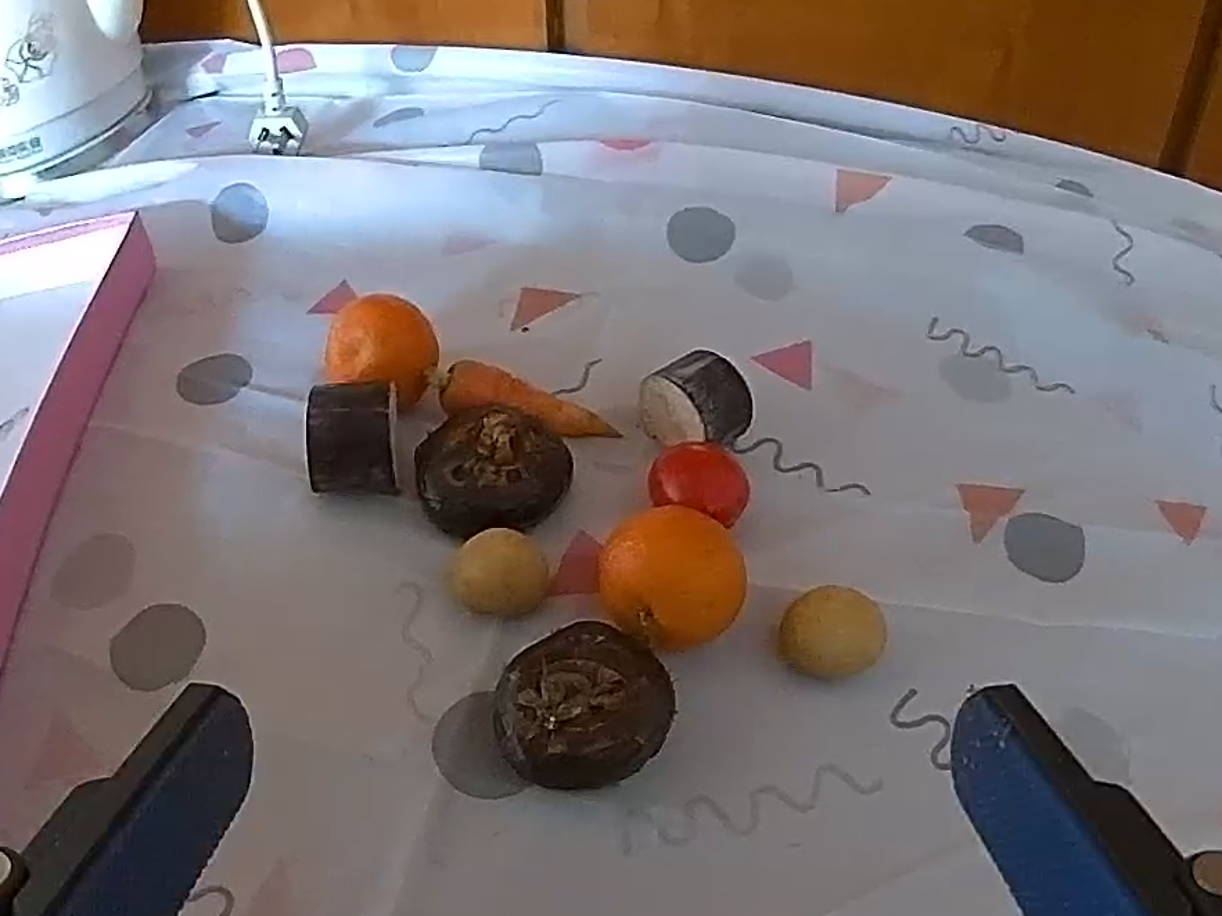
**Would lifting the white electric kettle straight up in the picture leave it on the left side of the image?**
yes

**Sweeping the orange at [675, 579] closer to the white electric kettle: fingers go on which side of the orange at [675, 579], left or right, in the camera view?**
right

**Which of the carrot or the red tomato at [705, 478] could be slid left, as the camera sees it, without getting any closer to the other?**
the carrot

